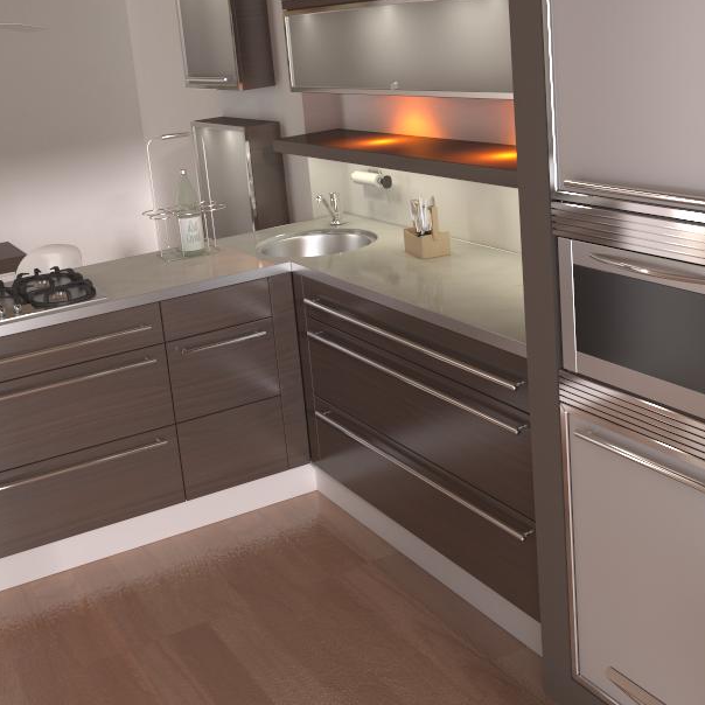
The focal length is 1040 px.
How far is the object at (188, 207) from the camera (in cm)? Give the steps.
Endpoints: (183, 169), (192, 255)
True size ≈ 31.8 cm
Size in pixels = √((192 − 183)² + (255 − 169)²) = 86 px
Depth = focal length × true size ÷ size in pixels = 1040 × 31.8 ÷ 86 = 384.6 cm
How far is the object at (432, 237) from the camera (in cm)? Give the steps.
Endpoints: (430, 197), (430, 258)
True size ≈ 20.3 cm
Size in pixels = 258 − 197 = 61 px
Depth = focal length × true size ÷ size in pixels = 1040 × 20.3 ÷ 61 = 346.1 cm
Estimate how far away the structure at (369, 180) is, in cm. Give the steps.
Endpoints: (351, 174), (392, 181)
True size ≈ 15.8 cm
Size in pixels = √((392 − 351)² + (181 − 174)²) = 42 px
Depth = focal length × true size ÷ size in pixels = 1040 × 15.8 ÷ 42 = 391.2 cm
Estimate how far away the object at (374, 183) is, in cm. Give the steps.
Endpoints: (353, 171), (390, 188)
True size ≈ 15.5 cm
Size in pixels = √((390 − 353)² + (188 − 171)²) = 41 px
Depth = focal length × true size ÷ size in pixels = 1040 × 15.5 ÷ 41 = 393.2 cm
